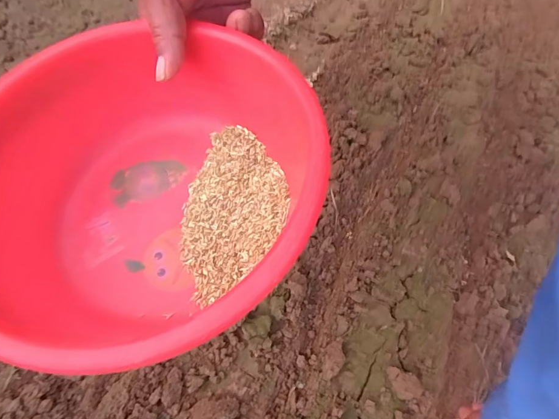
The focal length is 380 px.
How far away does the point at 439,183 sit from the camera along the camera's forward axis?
25.84 inches

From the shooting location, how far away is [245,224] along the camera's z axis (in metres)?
0.294

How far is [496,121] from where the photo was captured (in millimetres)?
784

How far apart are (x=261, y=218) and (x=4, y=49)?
1051mm

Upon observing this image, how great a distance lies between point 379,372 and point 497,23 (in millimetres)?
1016

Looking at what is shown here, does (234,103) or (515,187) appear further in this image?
(515,187)

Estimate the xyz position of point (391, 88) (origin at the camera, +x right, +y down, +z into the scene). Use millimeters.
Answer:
(251, -270, 838)

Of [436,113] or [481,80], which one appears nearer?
[436,113]

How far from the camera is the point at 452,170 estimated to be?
26.25 inches

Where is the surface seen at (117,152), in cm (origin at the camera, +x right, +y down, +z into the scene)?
(-14.6, -5.1, 34.5)

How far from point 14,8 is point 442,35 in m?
1.253

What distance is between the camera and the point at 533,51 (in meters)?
0.929

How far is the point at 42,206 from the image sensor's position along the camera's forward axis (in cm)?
30.3

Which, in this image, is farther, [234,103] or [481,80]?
[481,80]

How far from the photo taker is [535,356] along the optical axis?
0.840 ft

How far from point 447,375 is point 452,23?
38.50 inches

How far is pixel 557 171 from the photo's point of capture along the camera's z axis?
654mm

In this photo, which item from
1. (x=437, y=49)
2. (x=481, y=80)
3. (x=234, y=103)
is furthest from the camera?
(x=437, y=49)

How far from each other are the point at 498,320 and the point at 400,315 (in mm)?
132

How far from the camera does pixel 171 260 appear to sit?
0.299 meters

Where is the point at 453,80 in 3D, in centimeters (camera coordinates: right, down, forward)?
(40.4, -29.8, 86.3)

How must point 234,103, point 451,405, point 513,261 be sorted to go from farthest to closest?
point 513,261, point 451,405, point 234,103

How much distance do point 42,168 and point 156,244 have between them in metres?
0.109
